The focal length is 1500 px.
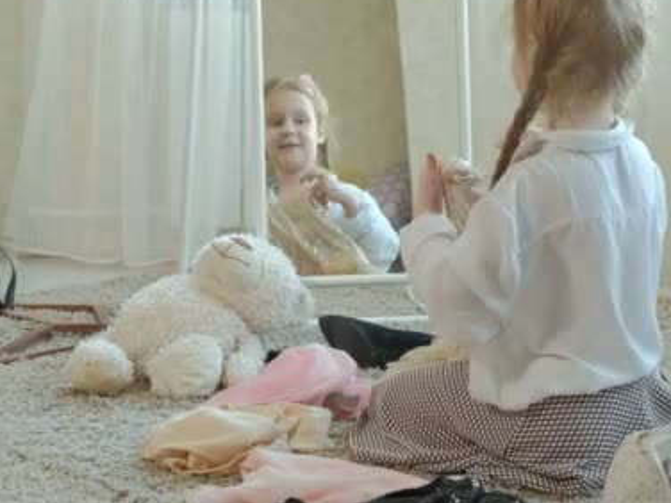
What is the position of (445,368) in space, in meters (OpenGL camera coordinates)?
(0.14, -0.15, -1.88)

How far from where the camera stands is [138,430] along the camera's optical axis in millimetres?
1971

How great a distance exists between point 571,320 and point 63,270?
162cm

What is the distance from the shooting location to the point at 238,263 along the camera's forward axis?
7.40ft

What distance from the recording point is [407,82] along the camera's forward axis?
2.54 meters

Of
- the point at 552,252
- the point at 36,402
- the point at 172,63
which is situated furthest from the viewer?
the point at 172,63

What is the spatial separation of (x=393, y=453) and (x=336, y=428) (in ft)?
0.58

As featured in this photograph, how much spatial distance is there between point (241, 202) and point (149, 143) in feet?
0.88

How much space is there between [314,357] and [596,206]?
1.83 feet

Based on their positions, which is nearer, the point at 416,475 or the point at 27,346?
the point at 416,475

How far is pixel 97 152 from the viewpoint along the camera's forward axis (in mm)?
3166

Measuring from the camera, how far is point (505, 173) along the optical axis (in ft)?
5.76

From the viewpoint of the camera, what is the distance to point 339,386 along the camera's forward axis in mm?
2086

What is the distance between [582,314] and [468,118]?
2.77 ft

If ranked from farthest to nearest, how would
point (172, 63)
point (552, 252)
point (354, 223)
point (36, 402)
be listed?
point (172, 63) → point (354, 223) → point (36, 402) → point (552, 252)

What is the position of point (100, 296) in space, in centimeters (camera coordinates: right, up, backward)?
(-44, -9, -281)

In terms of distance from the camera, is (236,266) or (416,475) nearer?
(416,475)

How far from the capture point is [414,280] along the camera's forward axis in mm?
1797

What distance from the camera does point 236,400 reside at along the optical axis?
80.6 inches

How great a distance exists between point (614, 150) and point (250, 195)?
92 cm

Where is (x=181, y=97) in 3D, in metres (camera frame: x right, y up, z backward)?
(-0.32, 0.32, -3.13)

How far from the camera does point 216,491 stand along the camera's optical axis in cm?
169

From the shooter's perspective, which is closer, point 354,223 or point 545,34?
point 545,34
